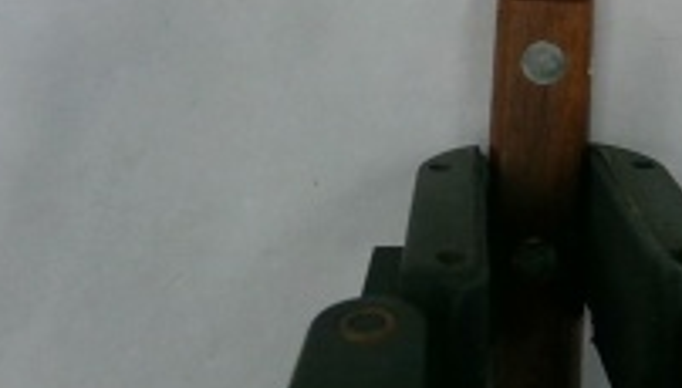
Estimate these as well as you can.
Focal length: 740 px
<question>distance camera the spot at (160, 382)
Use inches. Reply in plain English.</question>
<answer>Seen from the camera, the spot at (160, 382) lies at a depth of 4.9in.</answer>
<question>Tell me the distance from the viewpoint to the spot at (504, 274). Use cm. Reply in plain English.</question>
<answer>From the lens, the spot at (504, 274) is about 8.9cm away.</answer>
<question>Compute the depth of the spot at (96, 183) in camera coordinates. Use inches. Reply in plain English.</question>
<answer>The depth of the spot at (96, 183) is 4.8in.</answer>
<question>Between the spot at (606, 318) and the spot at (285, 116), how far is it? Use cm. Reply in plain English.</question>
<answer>Going straight from the spot at (285, 116) to the spot at (606, 318) covers 5.7cm.</answer>
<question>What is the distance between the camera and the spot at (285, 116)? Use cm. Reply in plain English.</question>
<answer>From the lens, the spot at (285, 116) is about 11.4cm away.</answer>
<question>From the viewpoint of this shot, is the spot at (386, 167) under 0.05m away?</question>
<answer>no</answer>
